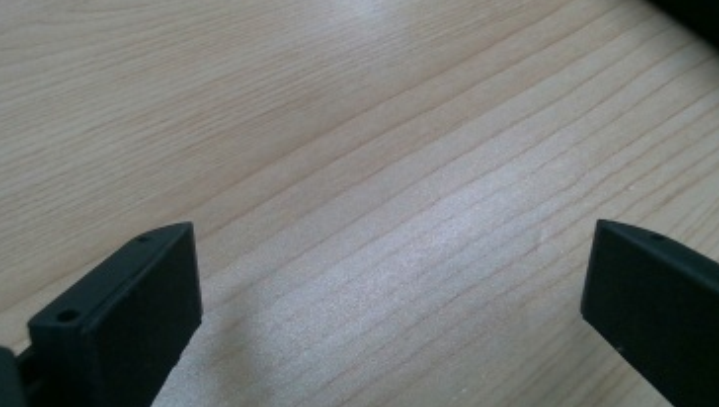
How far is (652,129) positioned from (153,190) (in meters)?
0.159

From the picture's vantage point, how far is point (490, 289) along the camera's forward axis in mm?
116

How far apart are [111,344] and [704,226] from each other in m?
0.151

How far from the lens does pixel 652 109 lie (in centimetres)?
14.5

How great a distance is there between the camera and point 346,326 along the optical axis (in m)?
0.111

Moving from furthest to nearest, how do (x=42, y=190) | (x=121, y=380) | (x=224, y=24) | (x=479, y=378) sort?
(x=224, y=24) → (x=42, y=190) → (x=479, y=378) → (x=121, y=380)

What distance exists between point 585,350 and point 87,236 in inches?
5.49

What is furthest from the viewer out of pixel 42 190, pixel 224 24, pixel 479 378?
pixel 224 24

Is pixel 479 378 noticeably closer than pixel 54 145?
Yes

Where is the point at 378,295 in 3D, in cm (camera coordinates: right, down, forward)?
(0.5, 2.5, 11.5)

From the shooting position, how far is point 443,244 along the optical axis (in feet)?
0.401

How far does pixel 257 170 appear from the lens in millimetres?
132

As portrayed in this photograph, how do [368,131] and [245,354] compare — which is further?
[368,131]

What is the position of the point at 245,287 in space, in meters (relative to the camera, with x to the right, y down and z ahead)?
(-0.031, 0.023, 0.115)

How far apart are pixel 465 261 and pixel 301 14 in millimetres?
110

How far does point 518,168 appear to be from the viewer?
134 millimetres

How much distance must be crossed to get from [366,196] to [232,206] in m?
0.040

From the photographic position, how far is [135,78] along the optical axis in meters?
0.147

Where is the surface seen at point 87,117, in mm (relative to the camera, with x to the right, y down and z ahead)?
(-91, -29, 139)

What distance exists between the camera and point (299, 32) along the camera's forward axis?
0.158 metres

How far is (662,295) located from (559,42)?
11.3 cm

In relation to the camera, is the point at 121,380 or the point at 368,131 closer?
the point at 121,380

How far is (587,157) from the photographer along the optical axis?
0.136 metres
